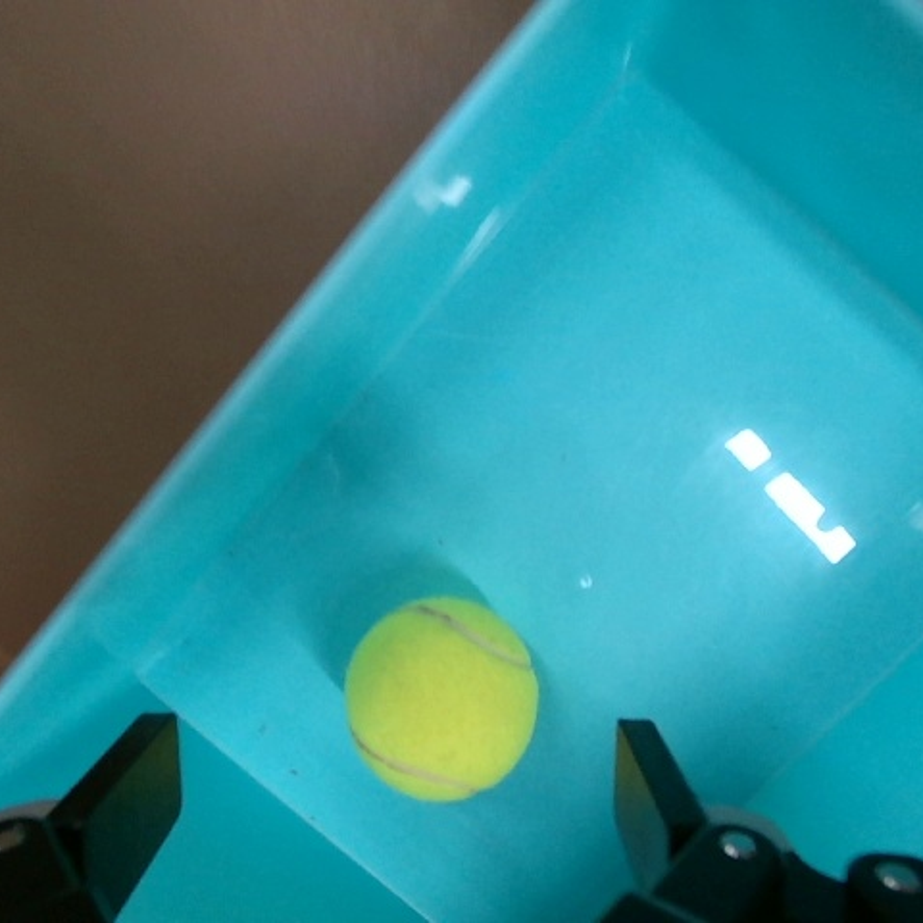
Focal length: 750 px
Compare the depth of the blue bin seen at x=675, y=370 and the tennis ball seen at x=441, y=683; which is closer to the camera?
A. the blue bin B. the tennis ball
B.
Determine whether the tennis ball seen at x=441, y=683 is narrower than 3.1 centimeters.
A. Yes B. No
B.
